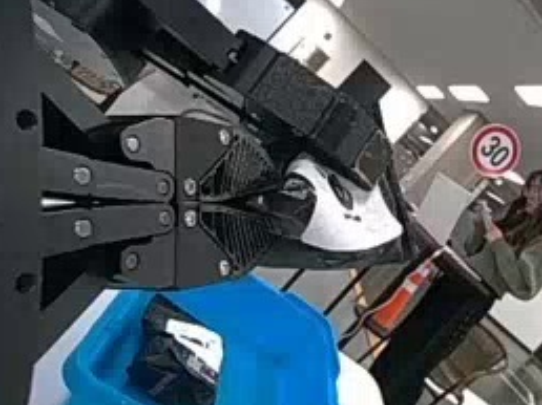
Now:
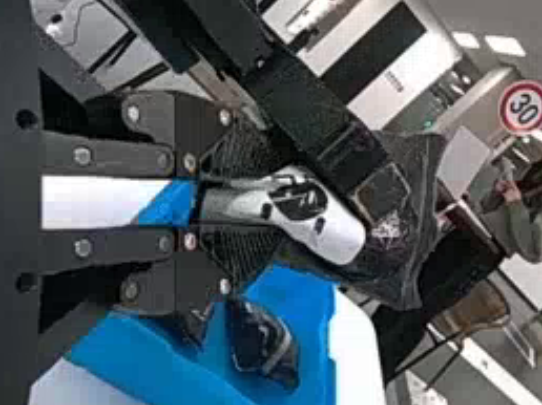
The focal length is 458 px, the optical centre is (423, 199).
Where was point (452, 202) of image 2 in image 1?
[438, 248]
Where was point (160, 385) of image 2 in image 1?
out of view
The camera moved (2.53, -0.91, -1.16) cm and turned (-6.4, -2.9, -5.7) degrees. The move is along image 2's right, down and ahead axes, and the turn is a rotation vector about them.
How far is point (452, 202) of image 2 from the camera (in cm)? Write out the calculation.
Match in image 1: (438, 248)
Lens distortion: small
Without the rotation = (438, 248) rotated by (6.4, 2.9, 5.7) degrees = (459, 199)
Shift in x = 459 − 452 = 7 px, too small to triangulate
Depth ≈ 176.2 cm
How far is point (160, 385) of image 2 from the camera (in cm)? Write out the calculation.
Match in image 1: out of view, so can't triangulate
Depth ≈ 34.5 cm
